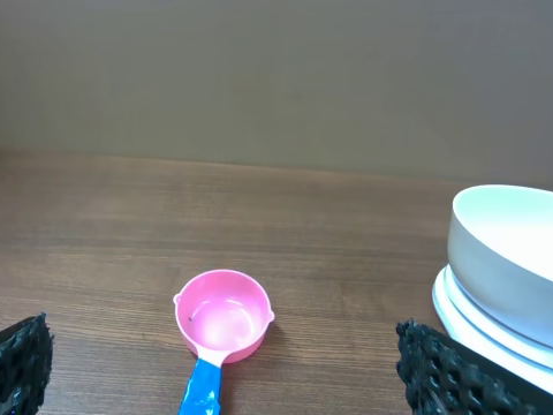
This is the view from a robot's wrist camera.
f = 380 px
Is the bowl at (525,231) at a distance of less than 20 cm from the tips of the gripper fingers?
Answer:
no
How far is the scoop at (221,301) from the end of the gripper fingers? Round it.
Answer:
about 9 in
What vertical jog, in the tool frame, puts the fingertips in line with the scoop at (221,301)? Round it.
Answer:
down by 6 in
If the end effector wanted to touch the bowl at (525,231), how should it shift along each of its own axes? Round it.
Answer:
right by 11 in, down by 4 in, forward by 9 in
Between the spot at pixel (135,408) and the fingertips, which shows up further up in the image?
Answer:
the fingertips
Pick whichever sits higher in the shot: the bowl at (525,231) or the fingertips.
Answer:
the bowl at (525,231)
